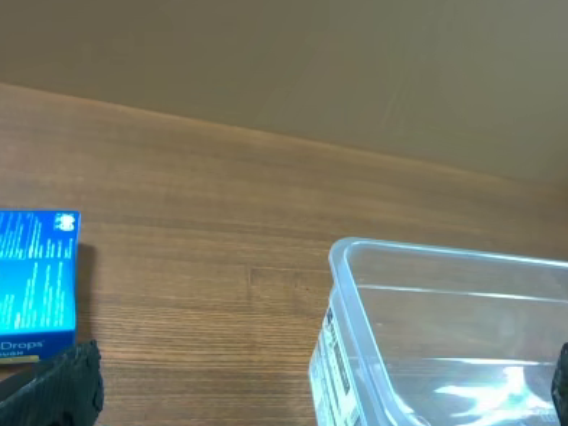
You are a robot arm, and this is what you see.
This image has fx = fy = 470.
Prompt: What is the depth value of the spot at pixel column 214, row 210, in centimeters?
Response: 45.2 cm

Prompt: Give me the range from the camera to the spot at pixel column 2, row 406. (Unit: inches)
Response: 2.9 in

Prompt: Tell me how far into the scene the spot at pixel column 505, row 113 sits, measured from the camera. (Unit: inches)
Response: 25.3 in

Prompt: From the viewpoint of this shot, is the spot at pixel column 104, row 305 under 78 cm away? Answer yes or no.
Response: Yes

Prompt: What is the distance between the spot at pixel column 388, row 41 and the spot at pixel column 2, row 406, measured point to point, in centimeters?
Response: 58.1 cm

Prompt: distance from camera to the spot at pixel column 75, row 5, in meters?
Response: 0.527 m

